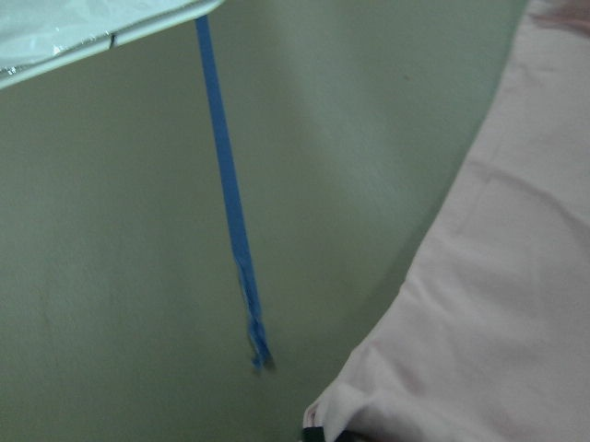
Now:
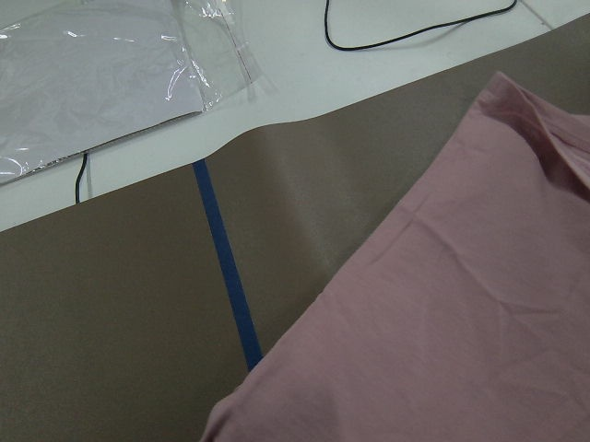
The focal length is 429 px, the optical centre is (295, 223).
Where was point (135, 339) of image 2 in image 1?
[125, 173]
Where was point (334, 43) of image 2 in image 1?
out of view
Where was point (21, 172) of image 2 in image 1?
[55, 52]
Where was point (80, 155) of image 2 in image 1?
[108, 37]
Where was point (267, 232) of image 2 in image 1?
[258, 82]
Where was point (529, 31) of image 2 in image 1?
out of view
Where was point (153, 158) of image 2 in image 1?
hidden
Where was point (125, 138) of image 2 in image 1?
[151, 20]
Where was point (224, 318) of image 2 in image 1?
[207, 157]
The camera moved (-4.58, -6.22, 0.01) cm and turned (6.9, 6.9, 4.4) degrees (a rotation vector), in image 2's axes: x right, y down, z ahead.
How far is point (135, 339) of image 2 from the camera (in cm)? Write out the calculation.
Same point in image 1: (125, 173)
Lens distortion: small
Without the rotation = (125, 173) rotated by (-6.9, -6.9, -4.4) degrees = (61, 239)
Parallax in y = 239 - 339 = -100 px
Pixels from centre = 239 - 223 = 16 px
Depth = (focal length * move down - pixels from centre * move ahead) / parallax = (429 * (-6.22) - 16 * 0.01) / (-100) = (-2668.38 - 0.16) / (-100) = -2668.54 / (-100) = 26.7 cm
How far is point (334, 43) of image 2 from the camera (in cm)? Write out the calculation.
Same point in image 1: out of view, so can't triangulate
Estimated depth: about 52.7 cm
